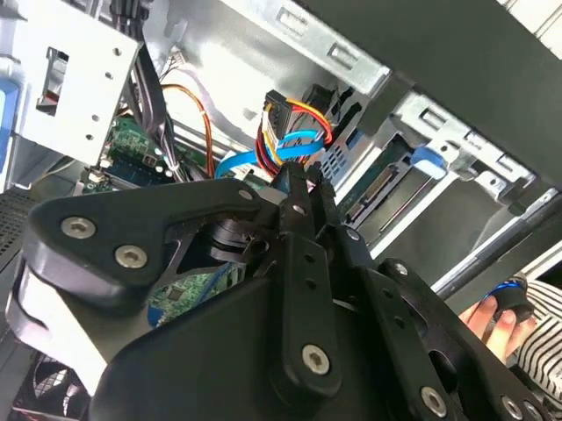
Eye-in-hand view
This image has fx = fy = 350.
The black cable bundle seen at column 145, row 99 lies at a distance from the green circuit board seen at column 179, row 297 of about 0.30 meters.
